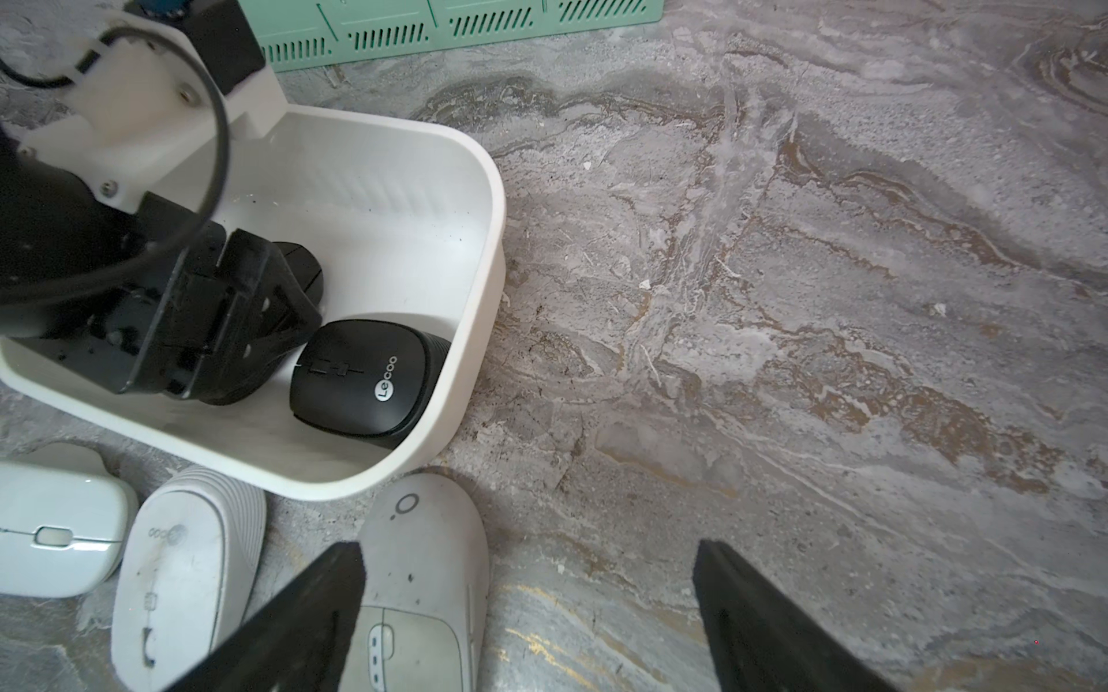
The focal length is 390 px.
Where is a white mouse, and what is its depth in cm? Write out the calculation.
Position in the image: (194, 544)
Endpoints: (121, 567), (247, 599)
Span in pixels = √((247 - 121)² + (599 - 567)²) = 130 px
Physical span ≈ 6.0 cm
Depth = focal length · physical span / span in pixels = 390 · 6.0 / 130 = 18.0 cm
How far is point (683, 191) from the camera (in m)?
0.24
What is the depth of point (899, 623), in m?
0.16
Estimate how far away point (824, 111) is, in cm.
24.0
